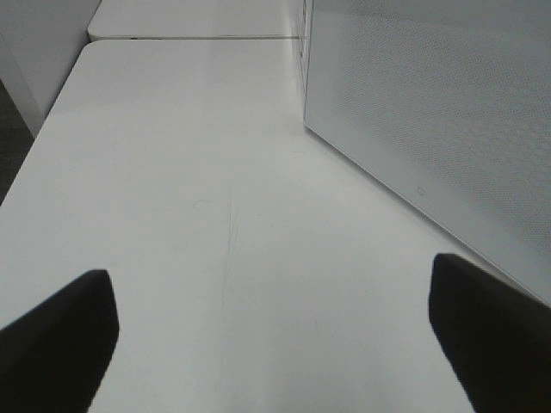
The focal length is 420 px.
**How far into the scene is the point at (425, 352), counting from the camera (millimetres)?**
368 mm

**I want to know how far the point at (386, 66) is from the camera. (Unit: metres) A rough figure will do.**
0.40 m

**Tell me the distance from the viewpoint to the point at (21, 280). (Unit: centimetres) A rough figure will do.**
41 cm

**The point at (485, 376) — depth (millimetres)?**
96 mm

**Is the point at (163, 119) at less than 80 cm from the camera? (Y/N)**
Y

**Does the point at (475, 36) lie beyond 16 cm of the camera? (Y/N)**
Y

